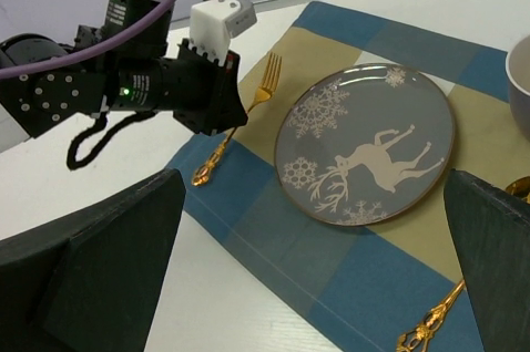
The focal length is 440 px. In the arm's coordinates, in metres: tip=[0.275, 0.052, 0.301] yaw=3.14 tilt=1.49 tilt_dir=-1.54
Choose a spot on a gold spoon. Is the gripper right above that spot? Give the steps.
Gold spoon: pixel (411, 344)
Spot straight below the gripper: (439, 330)
Gap right in the image ≈ -0.025 m
Gap up in the image ≈ -0.010 m
Image right, in the arm's axes = (cos(yaw), sin(yaw)) = (cos(3.14), sin(3.14)) = (-1.000, 0.002)
Image up, in the arm's axes = (-sin(yaw), cos(yaw)) = (-0.002, -1.000)
Move = gap right × image right + gap up × image up = -0.025 × (-1.000, 0.002) + (-0.010) × (-0.002, -1.000) = (0.025, 0.010) m
Goal = tip + move = (0.275, 0.052) + (0.025, 0.010) = (0.300, 0.062) m
Distance to move = √(0.025² + 0.010²) = 0.027 m
Lined up (within 0.02 m)? 0.027 ≥ 0.02, so no
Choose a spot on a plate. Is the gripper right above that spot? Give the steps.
Plate: pixel (365, 142)
Spot straight below the gripper: (439, 330)
Gap right in the image ≈ -0.050 m
Gap up in the image ≈ 0.204 m
Image right, in the arm's axes = (cos(yaw), sin(yaw)) = (cos(3.14), sin(3.14)) = (-1.000, 0.002)
Image up, in the arm's axes = (-sin(yaw), cos(yaw)) = (-0.002, -1.000)
Move = gap right × image right + gap up × image up = -0.050 × (-1.000, 0.002) + 0.204 × (-0.002, -1.000) = (0.050, -0.204) m
Goal = tip + move = (0.275, 0.052) + (0.050, -0.204) = (0.325, -0.152) m
Distance to move = √(0.050² + (-0.204)²) = 0.210 m
Lined up (within 0.02 m)? 0.210 ≥ 0.02, so no
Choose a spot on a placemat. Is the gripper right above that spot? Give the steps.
Placemat: pixel (363, 283)
Spot straight below the gripper: (439, 330)
Gap right in the image ≈ -0.065 m
Gap up in the image ≈ 0.046 m
Image right, in the arm's axes = (cos(yaw), sin(yaw)) = (cos(3.14), sin(3.14)) = (-1.000, 0.002)
Image up, in the arm's axes = (-sin(yaw), cos(yaw)) = (-0.002, -1.000)
Move = gap right × image right + gap up × image up = -0.065 × (-1.000, 0.002) + 0.046 × (-0.002, -1.000) = (0.065, -0.046) m
Goal = tip + move = (0.275, 0.052) + (0.065, -0.046) = (0.340, 0.006) m
Distance to move = √(0.065² + (-0.046)²) = 0.080 m
Lined up (within 0.02 m)? 0.080 ≥ 0.02, so no
